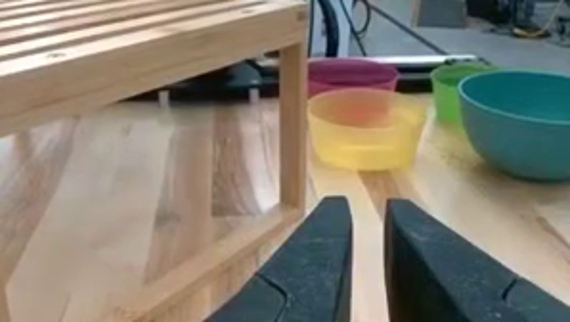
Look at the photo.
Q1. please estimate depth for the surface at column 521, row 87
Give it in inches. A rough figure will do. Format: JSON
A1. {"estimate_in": 25}

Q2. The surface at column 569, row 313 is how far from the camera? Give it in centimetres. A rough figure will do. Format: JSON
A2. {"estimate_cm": 7}

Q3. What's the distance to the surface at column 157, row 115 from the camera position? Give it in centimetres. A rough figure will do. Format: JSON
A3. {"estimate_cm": 70}

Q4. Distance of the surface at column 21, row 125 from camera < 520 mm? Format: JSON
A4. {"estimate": true}

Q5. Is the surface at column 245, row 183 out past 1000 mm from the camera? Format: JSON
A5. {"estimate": false}

